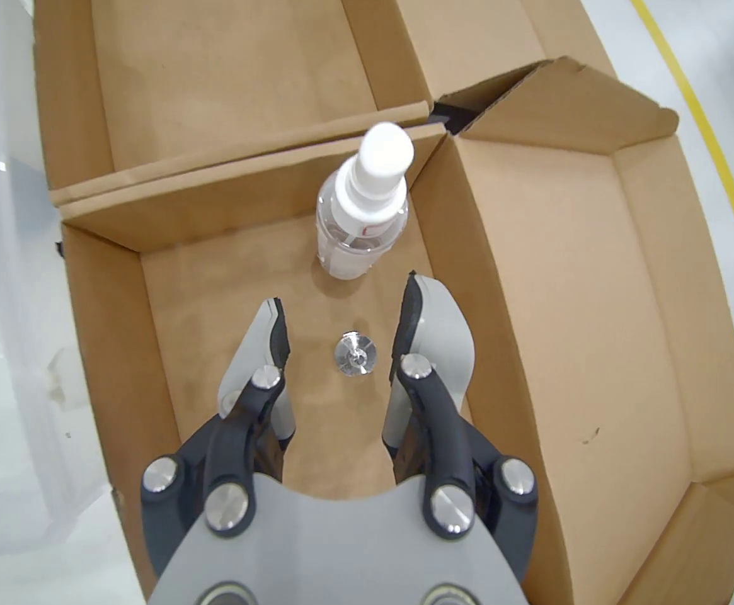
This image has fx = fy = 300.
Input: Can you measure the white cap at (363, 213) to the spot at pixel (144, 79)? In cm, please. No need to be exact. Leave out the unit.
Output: 25
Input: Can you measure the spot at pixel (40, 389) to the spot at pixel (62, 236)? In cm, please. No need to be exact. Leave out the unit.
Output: 8
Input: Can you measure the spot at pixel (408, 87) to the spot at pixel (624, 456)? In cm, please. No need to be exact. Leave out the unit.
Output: 28
